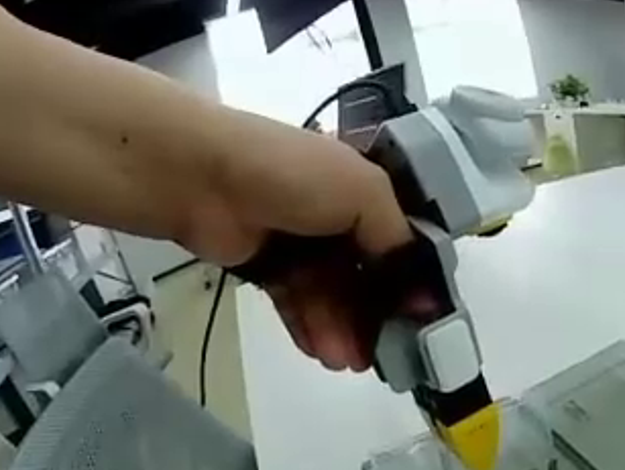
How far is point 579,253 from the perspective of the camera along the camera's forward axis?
1.763 ft

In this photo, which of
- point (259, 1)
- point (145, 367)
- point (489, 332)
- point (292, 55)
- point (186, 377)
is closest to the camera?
point (145, 367)

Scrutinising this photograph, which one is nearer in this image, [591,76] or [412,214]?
[412,214]

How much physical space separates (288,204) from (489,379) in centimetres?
27.9

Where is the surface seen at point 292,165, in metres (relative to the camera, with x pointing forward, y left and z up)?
(0.169, 0.008, 0.027)

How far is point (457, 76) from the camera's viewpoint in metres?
4.497

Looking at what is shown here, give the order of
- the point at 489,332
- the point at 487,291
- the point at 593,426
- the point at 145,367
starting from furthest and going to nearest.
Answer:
the point at 487,291 → the point at 489,332 → the point at 145,367 → the point at 593,426

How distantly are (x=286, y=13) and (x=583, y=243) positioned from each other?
35.68 inches

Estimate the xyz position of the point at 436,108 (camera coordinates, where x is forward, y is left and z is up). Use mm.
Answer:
(198, -57, 63)

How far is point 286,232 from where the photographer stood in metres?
0.197

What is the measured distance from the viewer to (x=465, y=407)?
17.4cm

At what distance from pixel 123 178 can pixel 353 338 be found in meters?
0.126

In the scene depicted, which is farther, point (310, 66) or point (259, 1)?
point (310, 66)

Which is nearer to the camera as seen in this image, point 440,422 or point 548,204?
point 440,422

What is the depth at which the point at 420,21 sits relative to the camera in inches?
172.68

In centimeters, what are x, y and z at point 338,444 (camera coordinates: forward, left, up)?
(33.1, -1.8, -17.5)

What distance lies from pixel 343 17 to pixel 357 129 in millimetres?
3474

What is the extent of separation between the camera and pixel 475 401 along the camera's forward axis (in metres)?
0.174

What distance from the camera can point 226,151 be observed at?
16.4 centimetres

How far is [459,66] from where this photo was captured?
448.6cm

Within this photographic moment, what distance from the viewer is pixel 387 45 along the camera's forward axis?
4.383 m

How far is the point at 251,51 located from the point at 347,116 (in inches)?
135.83

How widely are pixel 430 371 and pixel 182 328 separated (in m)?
2.999
